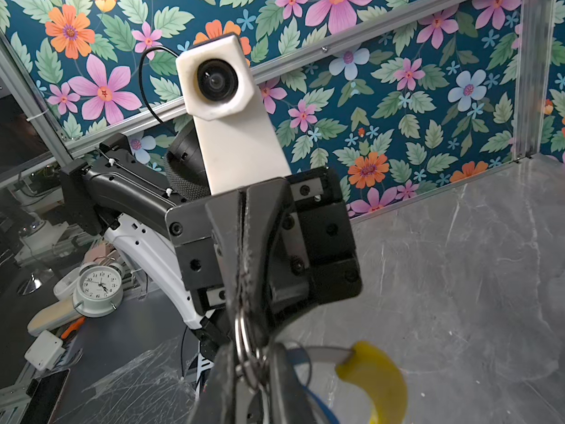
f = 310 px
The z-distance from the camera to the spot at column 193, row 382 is 22.4 in.
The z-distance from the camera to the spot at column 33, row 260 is 43.6 in.
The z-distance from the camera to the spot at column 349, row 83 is 27.0 in.
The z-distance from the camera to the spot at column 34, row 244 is 42.8 in.
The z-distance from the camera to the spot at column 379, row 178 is 32.5 in.
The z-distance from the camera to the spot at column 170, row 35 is 22.2 in.
